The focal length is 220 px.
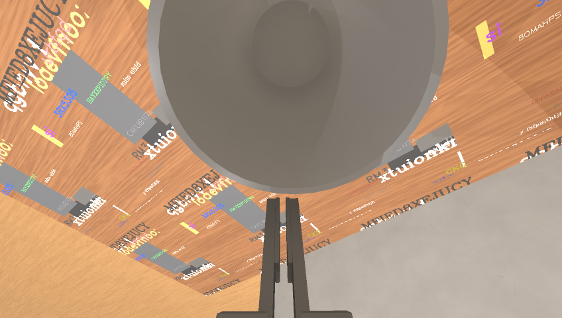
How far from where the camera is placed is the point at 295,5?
127mm

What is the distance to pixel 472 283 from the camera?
258mm

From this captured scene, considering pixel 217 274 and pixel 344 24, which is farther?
pixel 217 274

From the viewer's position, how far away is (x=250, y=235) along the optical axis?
10.01 inches

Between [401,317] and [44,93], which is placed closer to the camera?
[44,93]

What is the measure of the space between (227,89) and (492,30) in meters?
0.168

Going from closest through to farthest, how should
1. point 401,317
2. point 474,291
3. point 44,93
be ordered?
point 44,93 → point 474,291 → point 401,317

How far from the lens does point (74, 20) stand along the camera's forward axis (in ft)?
0.453

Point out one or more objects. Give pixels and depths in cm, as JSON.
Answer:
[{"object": "cup", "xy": [295, 83], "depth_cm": 15.2}]

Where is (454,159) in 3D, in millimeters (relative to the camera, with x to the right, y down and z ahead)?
(151, 0, 188)

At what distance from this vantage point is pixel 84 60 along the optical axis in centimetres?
15.1

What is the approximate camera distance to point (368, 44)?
0.089m

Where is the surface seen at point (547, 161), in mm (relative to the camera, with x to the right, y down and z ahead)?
(359, 3, 290)

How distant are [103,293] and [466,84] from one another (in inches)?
112.99

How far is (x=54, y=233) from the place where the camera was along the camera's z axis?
1.509m

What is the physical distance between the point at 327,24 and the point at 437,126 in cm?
11.8

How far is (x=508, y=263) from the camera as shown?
0.250 metres

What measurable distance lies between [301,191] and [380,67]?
5.6 cm
